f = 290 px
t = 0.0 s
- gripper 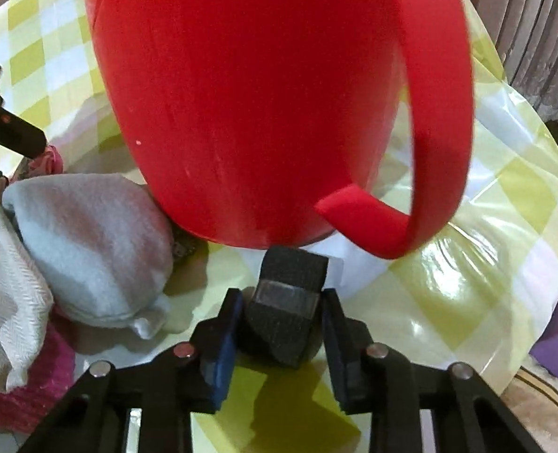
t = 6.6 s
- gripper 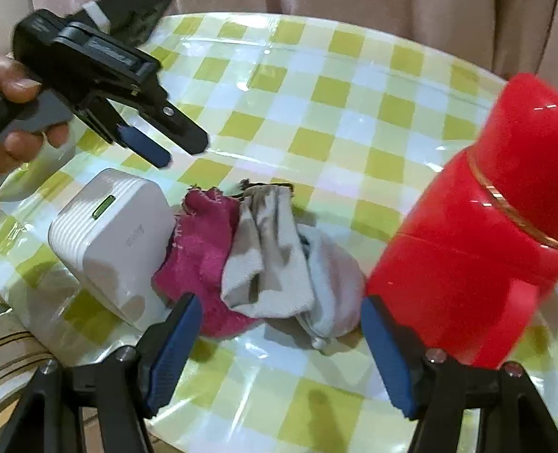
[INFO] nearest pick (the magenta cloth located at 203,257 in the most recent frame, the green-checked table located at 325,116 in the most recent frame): The magenta cloth.
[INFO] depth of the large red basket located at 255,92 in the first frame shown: 67 mm.
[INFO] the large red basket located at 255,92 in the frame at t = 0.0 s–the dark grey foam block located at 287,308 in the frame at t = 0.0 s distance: 79 mm.
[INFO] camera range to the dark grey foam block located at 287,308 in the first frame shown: 110 mm.
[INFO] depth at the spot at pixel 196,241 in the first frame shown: 143 mm.
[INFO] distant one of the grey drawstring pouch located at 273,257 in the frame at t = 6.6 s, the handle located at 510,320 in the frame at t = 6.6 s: The grey drawstring pouch.
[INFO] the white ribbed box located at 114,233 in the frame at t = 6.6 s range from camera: 157 mm.
